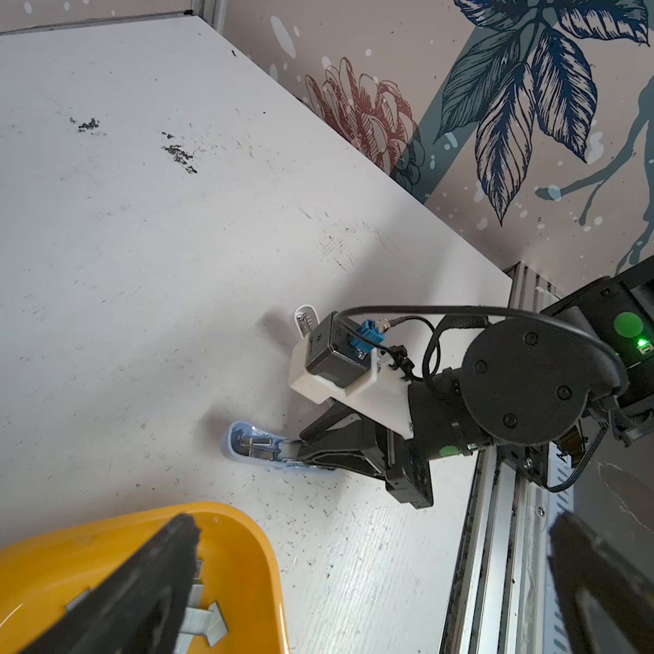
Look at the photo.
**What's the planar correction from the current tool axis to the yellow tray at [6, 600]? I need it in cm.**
19.6 cm left, then 12.8 cm down

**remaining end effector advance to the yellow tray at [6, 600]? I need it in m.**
0.055 m

